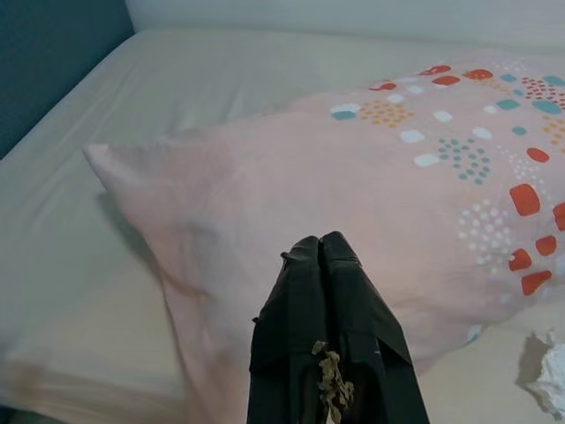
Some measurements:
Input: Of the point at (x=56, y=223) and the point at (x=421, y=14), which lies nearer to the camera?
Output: The point at (x=56, y=223) is closest.
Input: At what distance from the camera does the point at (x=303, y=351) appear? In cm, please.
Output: Maybe 6.4 cm.
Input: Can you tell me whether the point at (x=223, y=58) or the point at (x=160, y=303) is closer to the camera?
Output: Going with the point at (x=160, y=303).
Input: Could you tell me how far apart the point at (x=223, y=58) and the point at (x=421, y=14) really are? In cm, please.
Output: Approximately 47.8 cm.
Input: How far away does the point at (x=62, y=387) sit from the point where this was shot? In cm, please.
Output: 39.3 cm or so.
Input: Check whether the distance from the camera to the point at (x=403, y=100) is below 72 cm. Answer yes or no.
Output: Yes
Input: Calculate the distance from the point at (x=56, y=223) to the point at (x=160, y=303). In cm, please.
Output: Around 23.9 cm, point to point.
